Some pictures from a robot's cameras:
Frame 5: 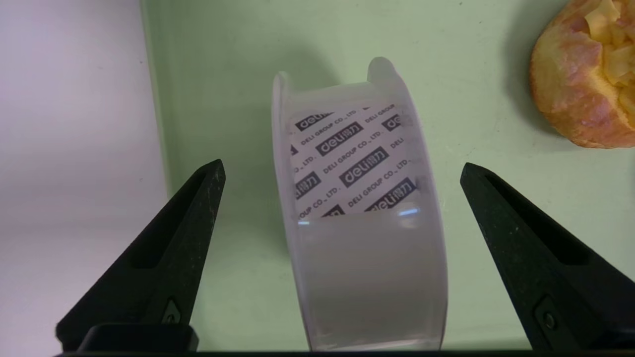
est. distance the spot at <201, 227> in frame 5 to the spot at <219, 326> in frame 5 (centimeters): 11.6
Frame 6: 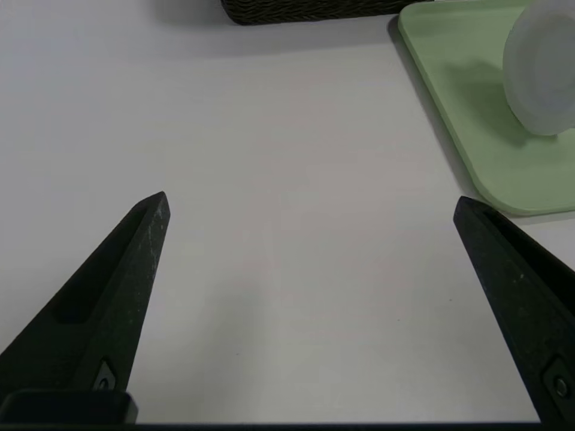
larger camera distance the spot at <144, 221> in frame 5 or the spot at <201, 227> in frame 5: spot at <144, 221> in frame 5
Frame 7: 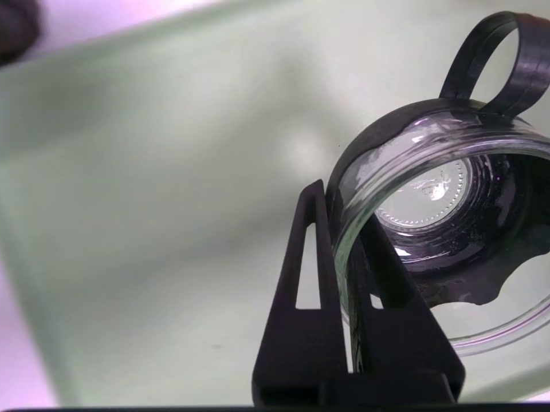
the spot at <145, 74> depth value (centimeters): 21.5
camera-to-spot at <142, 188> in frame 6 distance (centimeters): 29.7
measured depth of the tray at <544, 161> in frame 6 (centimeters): 32.3
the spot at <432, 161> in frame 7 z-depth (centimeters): 8.8
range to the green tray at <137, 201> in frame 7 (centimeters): 21.9
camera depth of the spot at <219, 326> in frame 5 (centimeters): 18.7
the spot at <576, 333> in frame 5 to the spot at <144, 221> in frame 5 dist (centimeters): 18.8
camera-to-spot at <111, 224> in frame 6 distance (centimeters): 28.0
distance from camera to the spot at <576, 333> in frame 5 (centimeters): 6.9
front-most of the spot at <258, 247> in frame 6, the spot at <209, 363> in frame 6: spot at <209, 363> in frame 6
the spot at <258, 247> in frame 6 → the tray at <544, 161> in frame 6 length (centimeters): 24.9
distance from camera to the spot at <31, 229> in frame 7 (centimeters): 22.1
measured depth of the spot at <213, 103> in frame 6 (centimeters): 34.6
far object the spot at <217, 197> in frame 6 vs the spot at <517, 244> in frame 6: spot at <217, 197> in frame 6
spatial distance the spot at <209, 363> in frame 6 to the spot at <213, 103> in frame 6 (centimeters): 22.1
